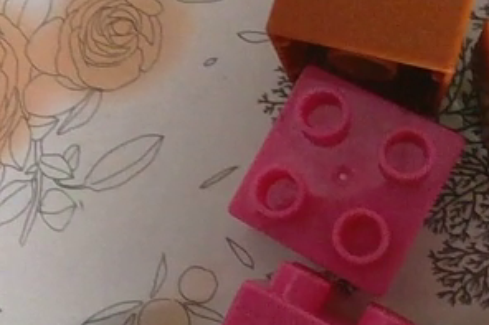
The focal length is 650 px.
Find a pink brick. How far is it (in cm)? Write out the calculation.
Location: (346, 178)
Edges: (269, 135), (423, 218)
Size in the image = √((423 - 269)² + (218 - 135)²) = 175 px
Actual size ≈ 3.1 cm
Distance from the camera = focal length × actual size / size in the image = 650 × 3.1 / 175 = 11.5 cm
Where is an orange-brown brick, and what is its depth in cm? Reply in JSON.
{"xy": [370, 12], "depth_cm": 10.5}
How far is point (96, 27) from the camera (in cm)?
15.3
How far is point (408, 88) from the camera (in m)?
0.117
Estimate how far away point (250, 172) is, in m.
0.118
